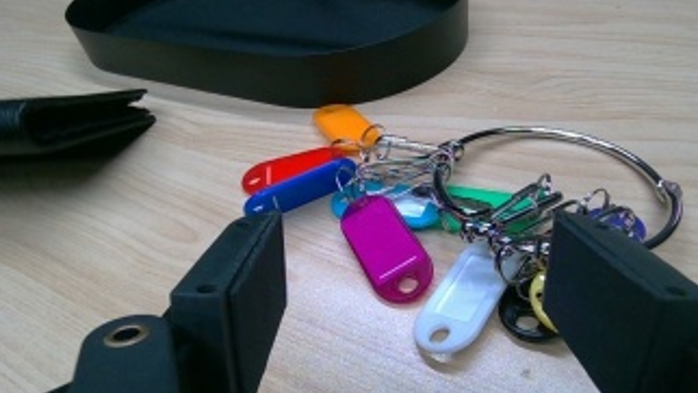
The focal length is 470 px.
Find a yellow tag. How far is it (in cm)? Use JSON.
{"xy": [347, 129], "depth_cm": 21.9}
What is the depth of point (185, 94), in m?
0.278
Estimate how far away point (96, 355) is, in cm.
6.1
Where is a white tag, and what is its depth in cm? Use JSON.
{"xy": [458, 309], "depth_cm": 14.3}
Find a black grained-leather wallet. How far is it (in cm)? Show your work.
Pixel: (27, 124)
Edge pixels: (32, 99), (36, 153)
Size in the image = sqrt((36 - 32)^2 + (153 - 99)^2) = 54 px
Actual size: about 2.2 cm
Distance = focal length * actual size / size in the image = 470 * 2.2 / 54 = 19.1 cm
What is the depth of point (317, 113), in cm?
23.5
